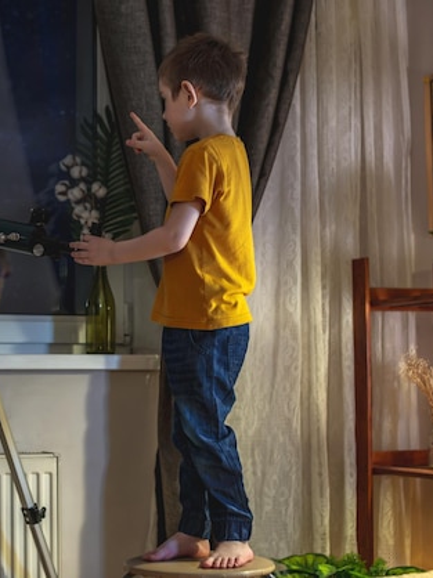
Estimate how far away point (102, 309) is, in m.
2.955
